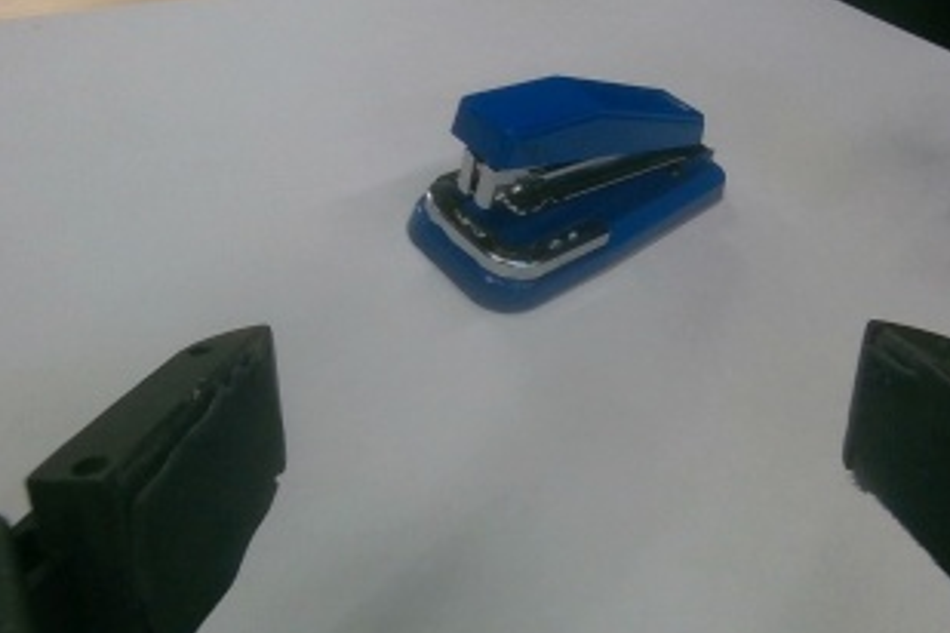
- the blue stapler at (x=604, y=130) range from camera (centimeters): 20.8
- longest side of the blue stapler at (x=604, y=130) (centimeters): 10.8
